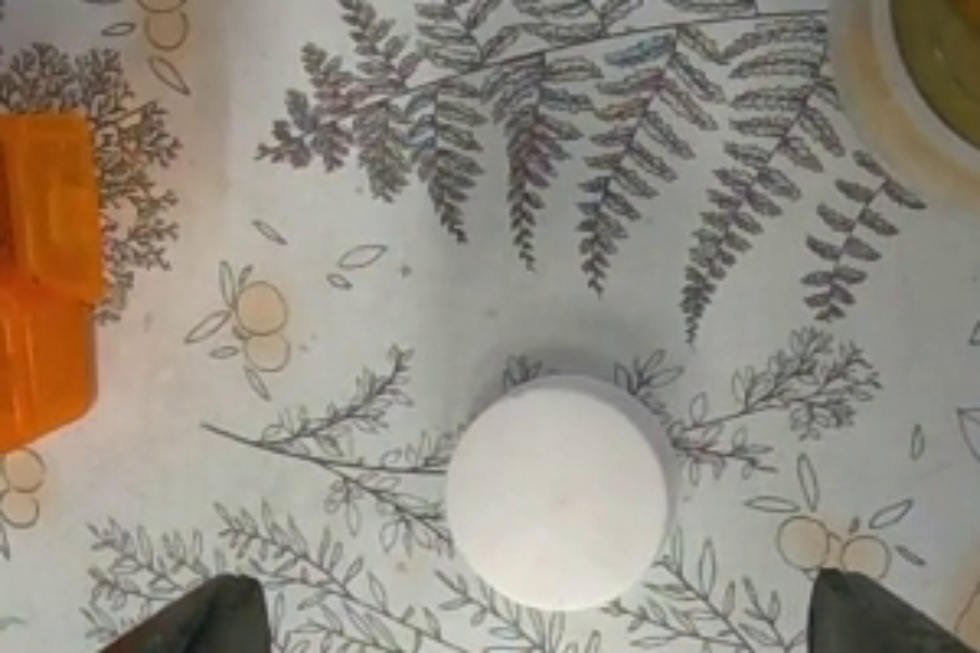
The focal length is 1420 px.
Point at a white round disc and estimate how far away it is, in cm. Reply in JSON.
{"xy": [563, 458], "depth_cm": 23.8}
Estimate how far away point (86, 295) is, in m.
0.254
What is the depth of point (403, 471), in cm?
25.7
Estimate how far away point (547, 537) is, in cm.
24.1
